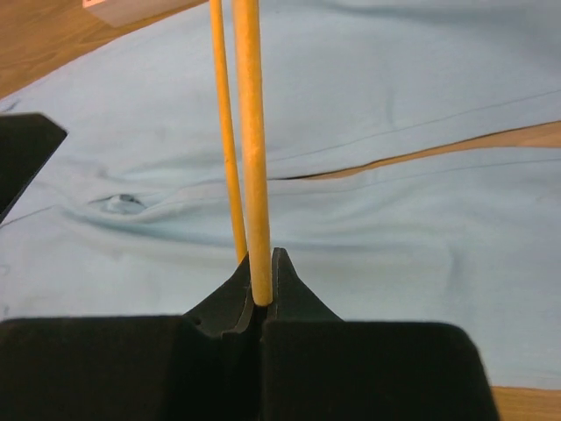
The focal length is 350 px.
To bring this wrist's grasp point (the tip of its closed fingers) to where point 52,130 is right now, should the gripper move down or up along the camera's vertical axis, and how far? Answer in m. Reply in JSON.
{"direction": "up", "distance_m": 0.052}

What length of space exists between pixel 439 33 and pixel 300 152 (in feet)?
0.596

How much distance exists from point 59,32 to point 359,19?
47.4 cm

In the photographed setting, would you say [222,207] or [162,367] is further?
[222,207]

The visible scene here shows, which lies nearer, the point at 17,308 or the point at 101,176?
the point at 101,176

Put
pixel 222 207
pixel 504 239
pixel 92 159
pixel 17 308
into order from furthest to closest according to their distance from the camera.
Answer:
pixel 17 308 > pixel 92 159 > pixel 222 207 > pixel 504 239

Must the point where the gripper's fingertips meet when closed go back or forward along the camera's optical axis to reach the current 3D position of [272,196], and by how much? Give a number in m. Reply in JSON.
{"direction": "forward", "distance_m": 0.245}

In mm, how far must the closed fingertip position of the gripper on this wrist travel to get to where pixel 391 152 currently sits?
252

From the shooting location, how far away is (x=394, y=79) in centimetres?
35.5

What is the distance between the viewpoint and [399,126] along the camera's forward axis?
35.4 cm

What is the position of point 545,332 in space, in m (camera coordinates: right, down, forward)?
(0.238, 0.109, 0.308)

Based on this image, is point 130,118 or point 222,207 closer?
point 222,207

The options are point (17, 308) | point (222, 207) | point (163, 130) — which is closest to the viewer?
point (222, 207)

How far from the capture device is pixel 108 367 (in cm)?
3.1

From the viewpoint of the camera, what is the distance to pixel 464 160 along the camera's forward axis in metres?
0.330

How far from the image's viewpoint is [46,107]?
1.784 ft

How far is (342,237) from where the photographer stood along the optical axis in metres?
0.374

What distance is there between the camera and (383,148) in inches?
14.12

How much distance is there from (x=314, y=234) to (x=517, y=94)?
0.778 ft

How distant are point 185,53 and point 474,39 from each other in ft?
1.109

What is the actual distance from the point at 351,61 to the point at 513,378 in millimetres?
351

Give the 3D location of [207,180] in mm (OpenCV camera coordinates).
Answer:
(-94, -40, 427)

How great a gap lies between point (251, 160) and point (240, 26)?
0.086 feet

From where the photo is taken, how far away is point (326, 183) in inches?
14.76

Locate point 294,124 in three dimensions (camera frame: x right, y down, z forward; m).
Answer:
(0.014, -0.101, 0.394)

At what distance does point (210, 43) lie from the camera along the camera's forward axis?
435 mm

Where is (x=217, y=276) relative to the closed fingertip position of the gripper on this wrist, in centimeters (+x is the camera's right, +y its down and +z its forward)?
(-7.4, 6.0, 27.6)
